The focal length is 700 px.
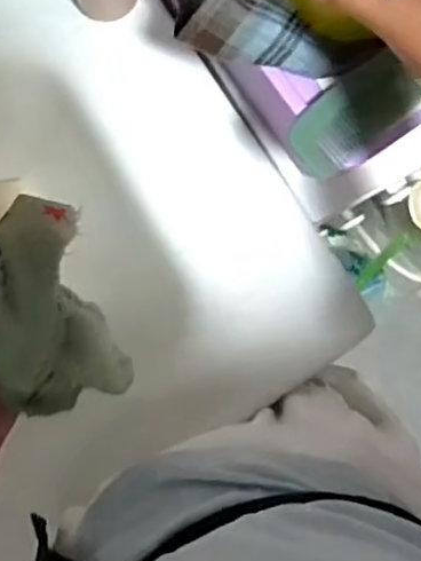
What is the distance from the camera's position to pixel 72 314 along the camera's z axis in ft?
1.050

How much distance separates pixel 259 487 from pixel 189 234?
229 millimetres

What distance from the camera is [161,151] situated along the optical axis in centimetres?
59.4

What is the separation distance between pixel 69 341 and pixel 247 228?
0.985 feet

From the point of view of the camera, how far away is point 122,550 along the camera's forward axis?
0.418 meters

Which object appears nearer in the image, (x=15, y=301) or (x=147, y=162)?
(x=15, y=301)

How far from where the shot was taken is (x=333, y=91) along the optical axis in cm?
49.1

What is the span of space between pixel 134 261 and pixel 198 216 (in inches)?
2.97

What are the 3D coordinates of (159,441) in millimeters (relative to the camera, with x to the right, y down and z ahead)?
(-43, 127, 598)

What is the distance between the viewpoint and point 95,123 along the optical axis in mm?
595

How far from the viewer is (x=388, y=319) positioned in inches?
51.33

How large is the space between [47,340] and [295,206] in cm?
33.4

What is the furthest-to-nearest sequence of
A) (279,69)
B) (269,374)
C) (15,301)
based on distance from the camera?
(269,374), (279,69), (15,301)

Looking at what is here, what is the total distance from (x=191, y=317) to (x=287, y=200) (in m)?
0.126

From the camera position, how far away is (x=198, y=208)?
594 millimetres

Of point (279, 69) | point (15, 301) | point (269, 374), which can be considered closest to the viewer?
point (15, 301)

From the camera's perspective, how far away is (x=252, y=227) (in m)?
0.593

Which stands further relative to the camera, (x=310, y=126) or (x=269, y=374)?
(x=269, y=374)

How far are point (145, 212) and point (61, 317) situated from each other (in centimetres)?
30.2

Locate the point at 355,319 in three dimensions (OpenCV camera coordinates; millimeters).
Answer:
(113, 28, 583)

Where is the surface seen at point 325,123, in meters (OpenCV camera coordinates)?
(0.080, -0.110, 0.487)

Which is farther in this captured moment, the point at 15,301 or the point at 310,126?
the point at 310,126

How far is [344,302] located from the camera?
0.581m
